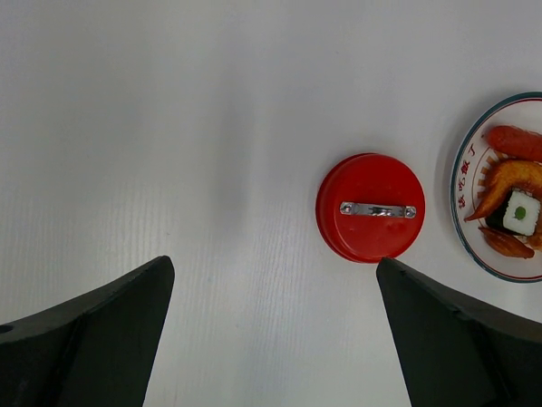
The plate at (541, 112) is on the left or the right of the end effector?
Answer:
right
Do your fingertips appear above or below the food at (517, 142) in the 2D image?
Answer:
below
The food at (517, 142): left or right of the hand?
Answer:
right
